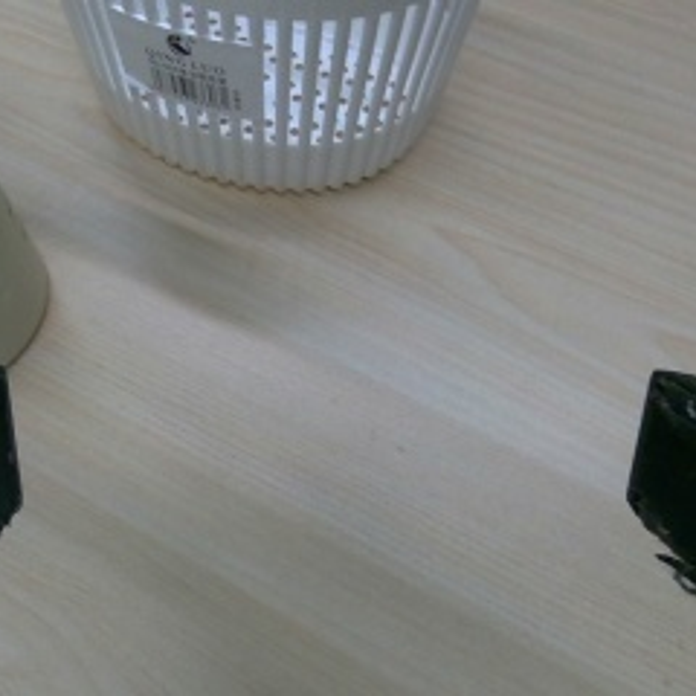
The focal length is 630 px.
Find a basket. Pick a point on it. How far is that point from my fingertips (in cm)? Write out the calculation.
Where the fingertips would meet: pixel (314, 396), depth ≈ 11.2 cm
Basket: pixel (276, 88), depth ≈ 20.1 cm
Forward = object depth − fingertip depth = 20.1 − 11.2 = 8.9 cm
Right of the fingertips ≈ -0.5 cm
Down from the fingertips ≈ -9.2 cm
Total distance = √(forward² + right² + down²) = √(8.9² + (-0.5)² + (-9.2)²) = 12.8 cm
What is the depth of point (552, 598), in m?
0.193
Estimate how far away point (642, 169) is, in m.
0.264
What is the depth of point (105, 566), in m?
0.196
